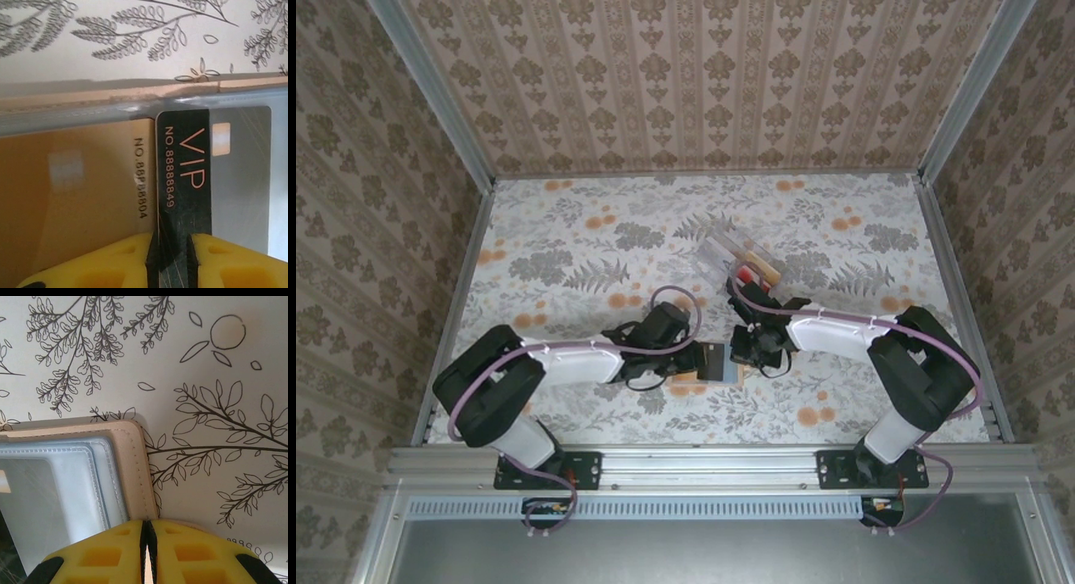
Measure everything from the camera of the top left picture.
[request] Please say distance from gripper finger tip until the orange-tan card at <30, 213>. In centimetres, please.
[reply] 4.2 cm
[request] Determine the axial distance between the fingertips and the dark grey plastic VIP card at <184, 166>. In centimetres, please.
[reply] 1.4 cm
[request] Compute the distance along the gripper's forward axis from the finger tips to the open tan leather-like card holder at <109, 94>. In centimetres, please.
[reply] 1.9 cm
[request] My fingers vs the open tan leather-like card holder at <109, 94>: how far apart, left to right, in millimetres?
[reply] 19 mm left
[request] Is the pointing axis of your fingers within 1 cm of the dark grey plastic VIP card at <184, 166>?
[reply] no
